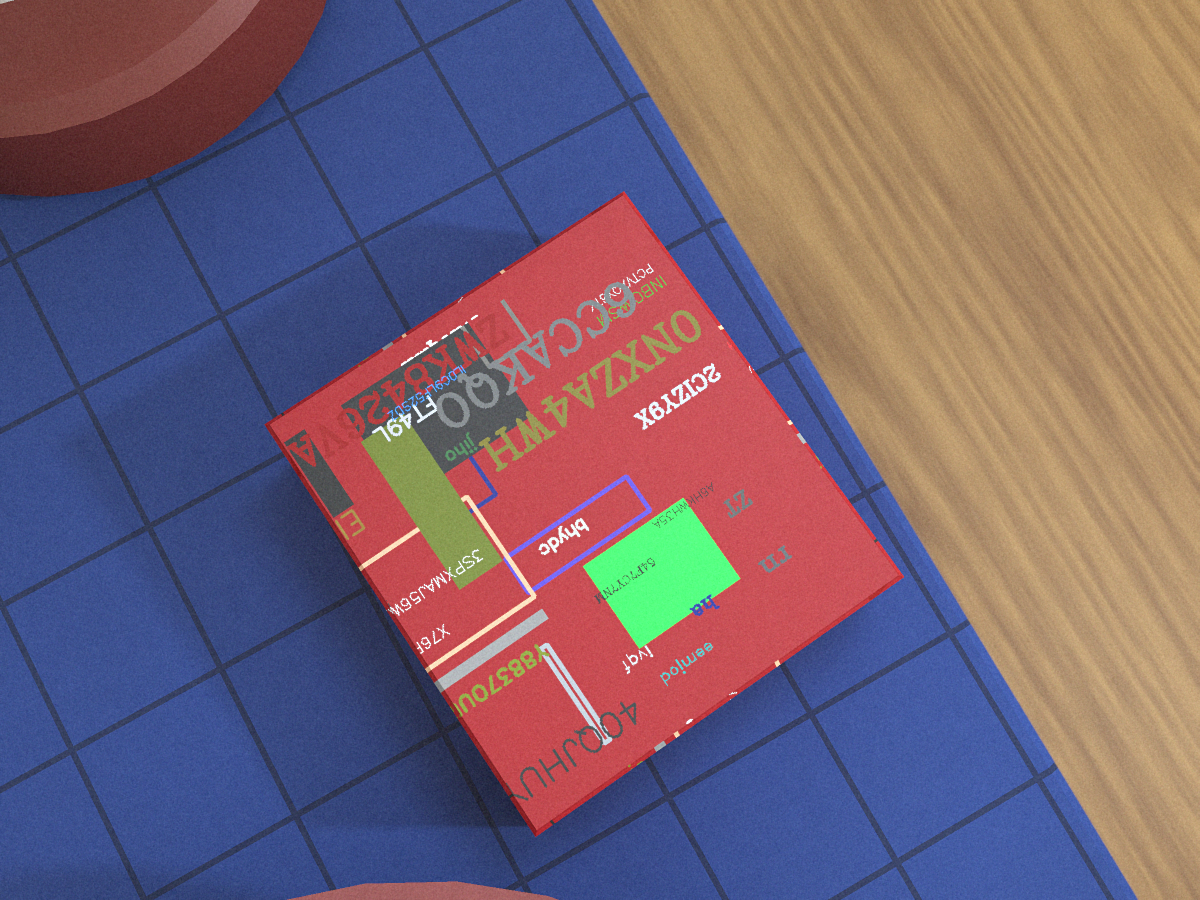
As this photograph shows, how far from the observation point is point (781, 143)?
39.48 inches

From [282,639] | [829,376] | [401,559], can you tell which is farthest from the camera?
[829,376]

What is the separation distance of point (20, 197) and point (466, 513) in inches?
4.48

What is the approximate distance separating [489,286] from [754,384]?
0.157ft

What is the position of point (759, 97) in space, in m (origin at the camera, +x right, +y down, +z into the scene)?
(0.111, -0.244, 1.009)

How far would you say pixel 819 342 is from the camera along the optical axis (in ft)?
3.20

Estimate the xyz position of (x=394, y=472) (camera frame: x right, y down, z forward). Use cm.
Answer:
(-3.4, 0.4, 24.1)

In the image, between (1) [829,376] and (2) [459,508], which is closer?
(2) [459,508]

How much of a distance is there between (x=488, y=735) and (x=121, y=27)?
135 millimetres

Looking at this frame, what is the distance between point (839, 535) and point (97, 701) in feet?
0.44

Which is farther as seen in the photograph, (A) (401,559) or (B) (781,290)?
(B) (781,290)

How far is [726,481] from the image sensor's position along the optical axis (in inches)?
9.48

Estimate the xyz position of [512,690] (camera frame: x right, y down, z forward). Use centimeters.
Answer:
(-1.4, 3.9, 23.4)

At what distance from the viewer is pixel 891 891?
0.838 ft

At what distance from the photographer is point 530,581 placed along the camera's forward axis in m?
0.24

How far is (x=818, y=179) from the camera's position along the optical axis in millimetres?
998

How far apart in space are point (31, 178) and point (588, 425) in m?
0.11

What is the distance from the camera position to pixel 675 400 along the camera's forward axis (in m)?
0.24

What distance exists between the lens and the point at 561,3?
0.943 feet

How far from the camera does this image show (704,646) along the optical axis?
235mm

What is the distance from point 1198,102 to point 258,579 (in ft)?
3.04

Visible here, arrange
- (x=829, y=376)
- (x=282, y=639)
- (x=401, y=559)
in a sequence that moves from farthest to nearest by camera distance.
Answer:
(x=829, y=376), (x=282, y=639), (x=401, y=559)
